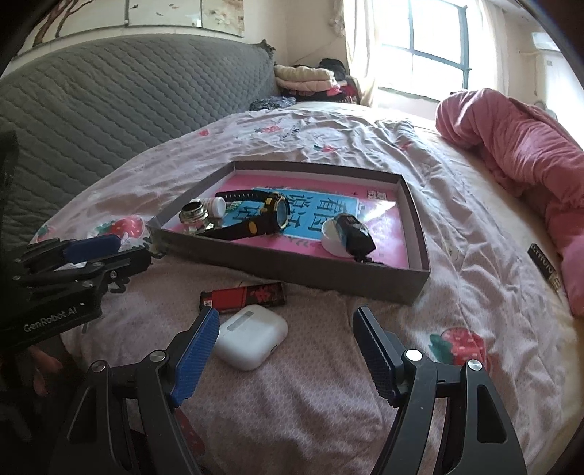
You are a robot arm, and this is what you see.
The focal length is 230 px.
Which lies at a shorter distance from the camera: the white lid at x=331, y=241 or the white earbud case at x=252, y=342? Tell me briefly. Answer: It's the white earbud case.
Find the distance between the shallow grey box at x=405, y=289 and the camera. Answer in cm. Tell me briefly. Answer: The shallow grey box at x=405, y=289 sits about 16.9 cm away.
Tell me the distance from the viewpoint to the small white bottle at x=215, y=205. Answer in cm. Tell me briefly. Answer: That's 27.1 cm.
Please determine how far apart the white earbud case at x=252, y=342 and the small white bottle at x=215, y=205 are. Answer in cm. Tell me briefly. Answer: That's roughly 18.5 cm.
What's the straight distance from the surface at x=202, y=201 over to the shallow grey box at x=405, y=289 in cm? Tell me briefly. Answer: It's about 25.4 cm.
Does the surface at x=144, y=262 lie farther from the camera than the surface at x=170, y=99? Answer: no
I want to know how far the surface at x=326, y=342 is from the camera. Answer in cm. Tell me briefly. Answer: It's about 16.4 cm away.
